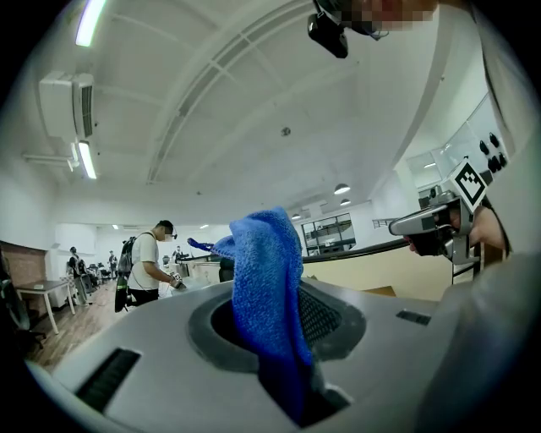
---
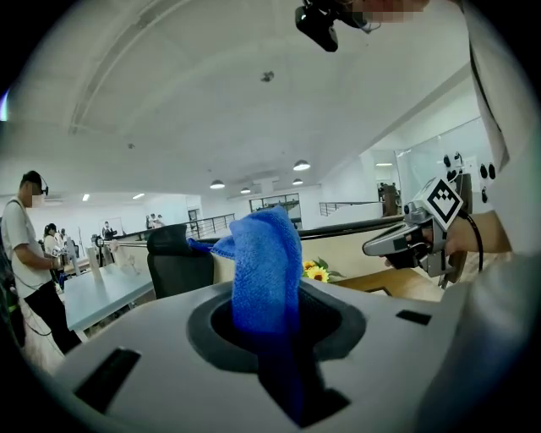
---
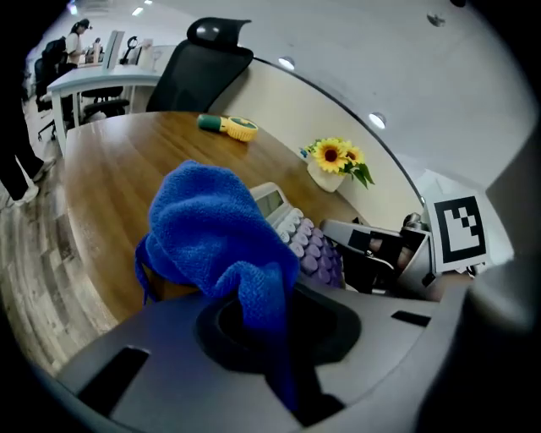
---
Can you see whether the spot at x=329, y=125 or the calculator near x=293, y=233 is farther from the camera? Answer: The spot at x=329, y=125
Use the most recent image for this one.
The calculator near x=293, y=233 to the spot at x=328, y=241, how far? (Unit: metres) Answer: About 0.06 m
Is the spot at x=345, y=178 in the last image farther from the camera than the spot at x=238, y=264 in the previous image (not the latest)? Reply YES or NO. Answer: YES
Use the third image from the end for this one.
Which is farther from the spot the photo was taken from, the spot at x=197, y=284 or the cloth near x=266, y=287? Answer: The spot at x=197, y=284
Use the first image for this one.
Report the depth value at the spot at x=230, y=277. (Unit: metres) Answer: About 1.26 m
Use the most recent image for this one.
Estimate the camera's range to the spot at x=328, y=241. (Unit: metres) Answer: About 0.16 m
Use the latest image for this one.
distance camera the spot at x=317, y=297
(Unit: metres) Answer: About 0.07 m
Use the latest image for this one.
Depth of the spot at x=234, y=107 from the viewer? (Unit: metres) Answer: About 0.49 m
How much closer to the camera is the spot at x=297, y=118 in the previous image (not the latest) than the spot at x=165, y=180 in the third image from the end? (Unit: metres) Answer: 0.46 m
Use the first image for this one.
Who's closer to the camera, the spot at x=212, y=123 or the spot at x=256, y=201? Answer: The spot at x=212, y=123
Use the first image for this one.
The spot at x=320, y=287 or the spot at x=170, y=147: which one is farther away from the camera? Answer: The spot at x=170, y=147
